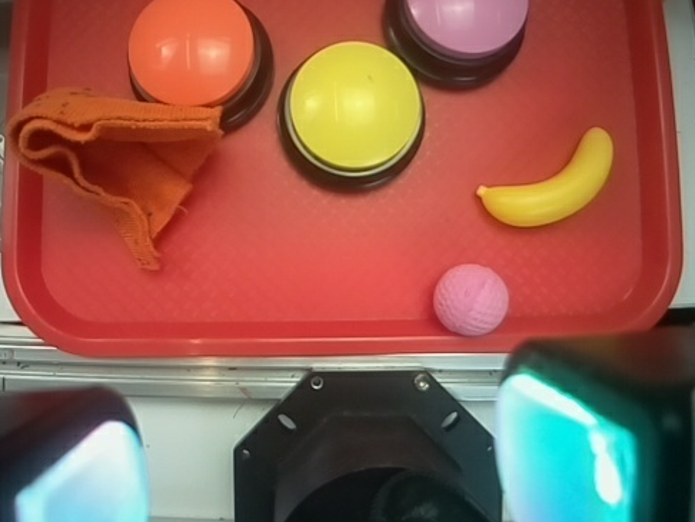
The pink ball located at x=471, y=299 — depth? (in millimeters) Format: JSON -> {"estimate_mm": 264}
What's the distance between the yellow button located at x=352, y=110 and the pink ball located at x=471, y=299? (in millimeters) Format: JSON -> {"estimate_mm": 123}
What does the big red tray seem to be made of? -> textured plastic
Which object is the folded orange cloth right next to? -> The cloth is next to the button with the orange top.
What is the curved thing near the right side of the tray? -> a yellow toy banana
